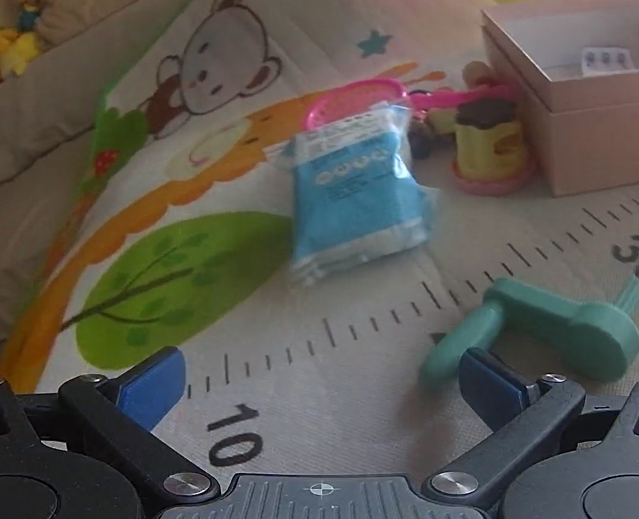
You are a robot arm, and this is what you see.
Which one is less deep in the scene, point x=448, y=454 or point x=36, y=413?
point x=36, y=413

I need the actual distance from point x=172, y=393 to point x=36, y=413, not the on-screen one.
around 4.8 centimetres

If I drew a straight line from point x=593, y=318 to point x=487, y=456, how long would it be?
around 9.4 centimetres

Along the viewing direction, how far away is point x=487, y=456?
around 6.9 centimetres

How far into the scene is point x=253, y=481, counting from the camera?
around 6.3 centimetres

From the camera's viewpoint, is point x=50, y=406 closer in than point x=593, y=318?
yes

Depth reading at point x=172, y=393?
around 12.6 centimetres

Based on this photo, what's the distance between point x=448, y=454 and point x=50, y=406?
around 12.7 centimetres

